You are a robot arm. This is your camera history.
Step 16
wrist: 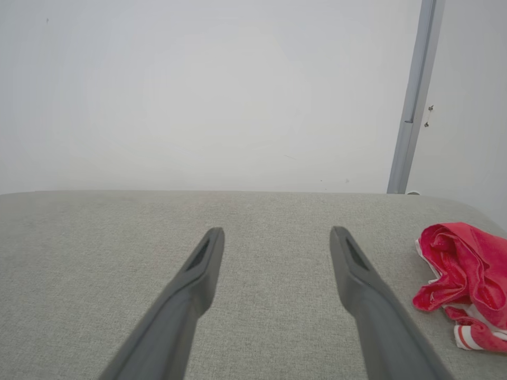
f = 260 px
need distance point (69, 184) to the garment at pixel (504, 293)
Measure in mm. The vector from point (69, 184) to the garment at pixel (504, 293) has a length of 949 millimetres.
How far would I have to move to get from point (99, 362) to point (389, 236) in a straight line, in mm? The distance separating point (99, 362) and point (389, 236) is roughly 356 millimetres.
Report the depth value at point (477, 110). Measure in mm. Seen from the camera, point (477, 110) lies at a depth of 588 millimetres.
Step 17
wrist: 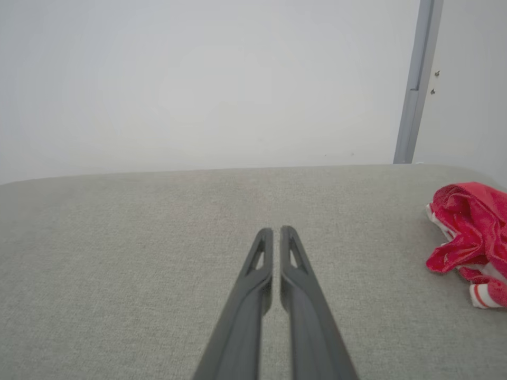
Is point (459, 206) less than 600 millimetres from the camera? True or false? True.
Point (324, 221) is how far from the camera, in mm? The camera's distance to point (324, 221) comes out to 323 millimetres.
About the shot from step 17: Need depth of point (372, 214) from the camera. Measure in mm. The image puts point (372, 214) at a depth of 326 millimetres.
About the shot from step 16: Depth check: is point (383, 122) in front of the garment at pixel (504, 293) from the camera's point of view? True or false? False.
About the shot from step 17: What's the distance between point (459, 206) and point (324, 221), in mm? The actual distance between point (459, 206) and point (324, 221) is close to 141 millimetres.
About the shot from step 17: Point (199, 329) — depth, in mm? The distance between the lens and point (199, 329) is 231 millimetres.
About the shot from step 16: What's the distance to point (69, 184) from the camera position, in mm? From where the picture was taken, point (69, 184) is about 781 millimetres away.
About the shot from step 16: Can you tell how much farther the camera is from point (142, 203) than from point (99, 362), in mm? Taking point (99, 362) as the reference, point (142, 203) is farther away by 245 millimetres.
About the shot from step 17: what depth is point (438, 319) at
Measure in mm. From where the picture was taken, point (438, 319) is about 206 millimetres away.
